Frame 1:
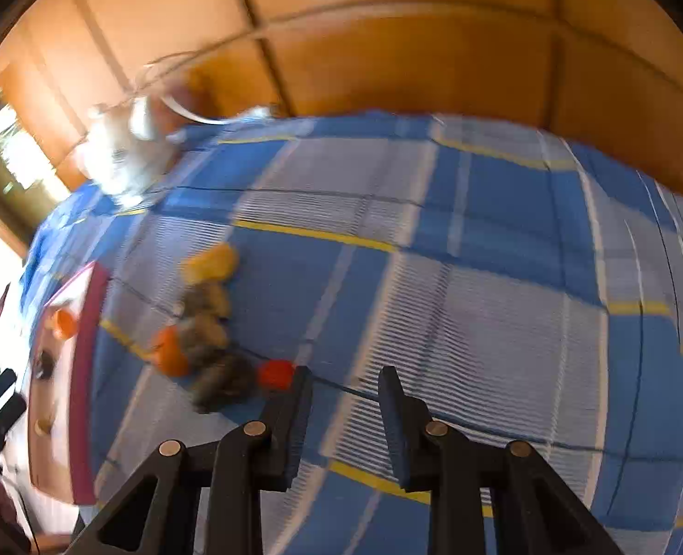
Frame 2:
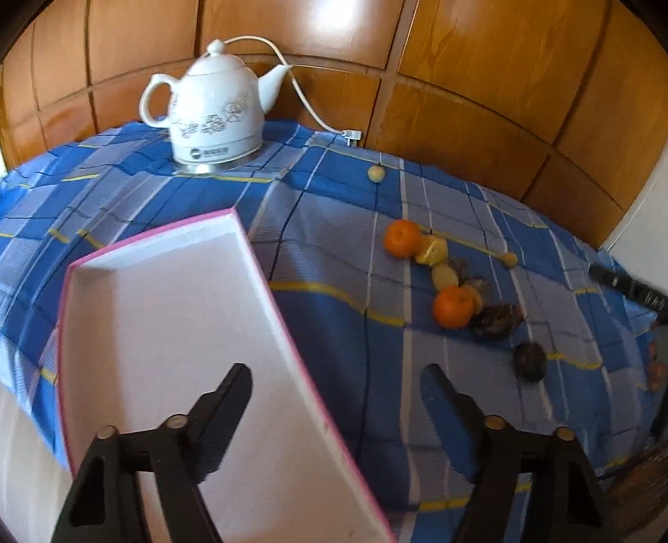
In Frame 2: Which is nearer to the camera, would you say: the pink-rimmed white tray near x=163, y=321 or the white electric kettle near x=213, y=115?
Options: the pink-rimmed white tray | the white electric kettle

the pink-rimmed white tray

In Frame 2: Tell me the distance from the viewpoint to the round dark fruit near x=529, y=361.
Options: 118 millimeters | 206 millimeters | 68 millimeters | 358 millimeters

206 millimeters

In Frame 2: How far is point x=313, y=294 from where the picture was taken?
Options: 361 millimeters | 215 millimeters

215 millimeters

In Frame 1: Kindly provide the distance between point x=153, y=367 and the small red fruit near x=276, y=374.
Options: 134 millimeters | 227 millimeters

134 millimeters

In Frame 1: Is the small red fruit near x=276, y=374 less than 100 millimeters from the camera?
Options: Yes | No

No

